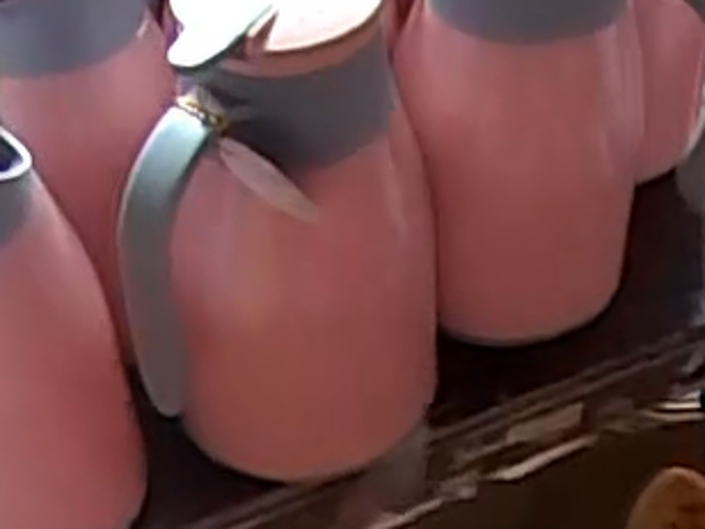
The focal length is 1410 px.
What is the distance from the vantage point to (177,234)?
594 mm

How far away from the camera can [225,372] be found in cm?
65.6

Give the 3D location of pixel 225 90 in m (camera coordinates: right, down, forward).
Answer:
(-0.052, -0.071, 0.570)

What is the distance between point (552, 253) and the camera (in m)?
0.80

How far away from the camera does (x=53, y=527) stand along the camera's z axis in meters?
0.64

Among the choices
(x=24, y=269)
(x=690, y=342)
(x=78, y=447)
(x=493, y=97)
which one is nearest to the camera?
(x=24, y=269)

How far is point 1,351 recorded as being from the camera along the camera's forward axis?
22.93 inches

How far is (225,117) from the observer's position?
0.57 m

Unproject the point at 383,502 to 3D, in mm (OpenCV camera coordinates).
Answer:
(16, 125, 742)

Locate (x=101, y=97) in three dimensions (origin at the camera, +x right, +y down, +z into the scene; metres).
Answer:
(-0.120, -0.080, 0.672)

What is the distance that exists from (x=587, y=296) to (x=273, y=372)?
0.24 meters

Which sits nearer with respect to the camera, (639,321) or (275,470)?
(275,470)

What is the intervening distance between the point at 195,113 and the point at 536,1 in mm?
177

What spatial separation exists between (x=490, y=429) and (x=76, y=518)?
23.0cm

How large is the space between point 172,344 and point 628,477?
0.80 meters

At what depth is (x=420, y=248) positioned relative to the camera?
0.76 metres

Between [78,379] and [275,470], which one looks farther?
[275,470]

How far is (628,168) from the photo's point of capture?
2.516 feet

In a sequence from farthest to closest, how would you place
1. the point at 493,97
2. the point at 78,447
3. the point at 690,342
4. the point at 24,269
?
the point at 690,342, the point at 493,97, the point at 78,447, the point at 24,269

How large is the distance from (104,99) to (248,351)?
0.463 feet

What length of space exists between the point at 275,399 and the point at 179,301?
0.282 ft

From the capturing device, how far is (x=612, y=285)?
825 mm

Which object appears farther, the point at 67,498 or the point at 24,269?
the point at 67,498
